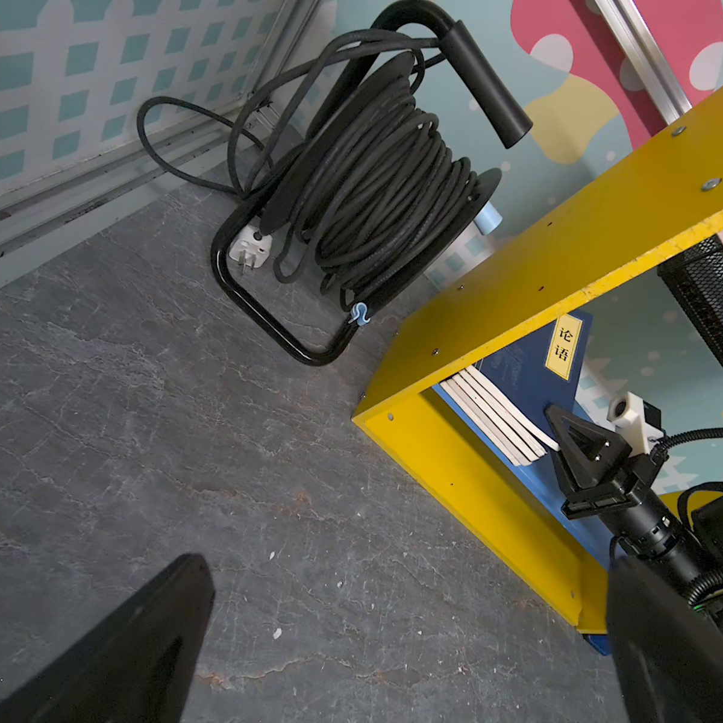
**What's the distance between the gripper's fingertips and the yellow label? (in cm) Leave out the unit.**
44.6

